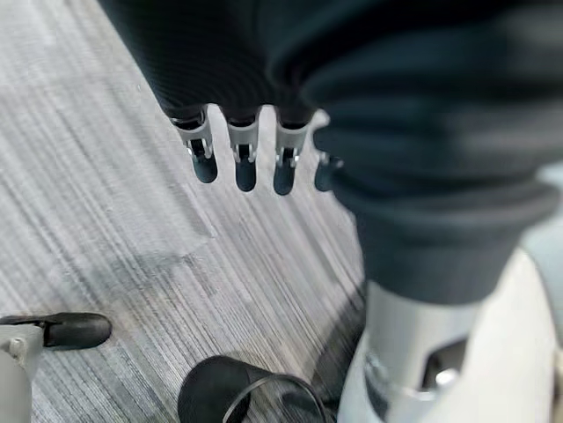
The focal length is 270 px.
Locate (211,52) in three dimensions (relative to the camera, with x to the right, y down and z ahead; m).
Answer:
(-0.018, -0.043, 0.067)

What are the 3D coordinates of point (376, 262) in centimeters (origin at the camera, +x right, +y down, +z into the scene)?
(2.3, 0.9, 7.2)

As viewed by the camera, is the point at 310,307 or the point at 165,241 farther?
the point at 310,307

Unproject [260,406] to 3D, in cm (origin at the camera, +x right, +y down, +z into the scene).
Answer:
(-5.8, 39.4, 60.7)

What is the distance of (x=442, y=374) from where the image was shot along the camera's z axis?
0.248ft

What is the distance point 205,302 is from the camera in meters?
0.59

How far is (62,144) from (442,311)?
2.095 feet

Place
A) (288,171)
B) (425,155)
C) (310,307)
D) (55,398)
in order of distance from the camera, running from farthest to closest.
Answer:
(310,307) → (55,398) → (288,171) → (425,155)

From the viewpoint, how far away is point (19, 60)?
18.75 inches

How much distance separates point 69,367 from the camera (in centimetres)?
46.5

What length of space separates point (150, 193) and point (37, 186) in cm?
17.5

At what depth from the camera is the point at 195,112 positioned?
0.10 meters

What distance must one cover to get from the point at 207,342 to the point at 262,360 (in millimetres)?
140

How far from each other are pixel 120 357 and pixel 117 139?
1.348 feet

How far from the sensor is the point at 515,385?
1.538ft

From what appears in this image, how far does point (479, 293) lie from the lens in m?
0.07

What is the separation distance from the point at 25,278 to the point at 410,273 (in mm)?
601

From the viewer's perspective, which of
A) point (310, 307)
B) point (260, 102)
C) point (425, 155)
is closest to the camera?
point (425, 155)

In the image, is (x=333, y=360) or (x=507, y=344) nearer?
(x=507, y=344)

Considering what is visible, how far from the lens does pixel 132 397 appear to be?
0.51 metres

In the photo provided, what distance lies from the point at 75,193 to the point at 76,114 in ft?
0.49

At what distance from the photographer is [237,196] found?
2.128 feet

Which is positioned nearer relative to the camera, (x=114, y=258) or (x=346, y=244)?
(x=114, y=258)
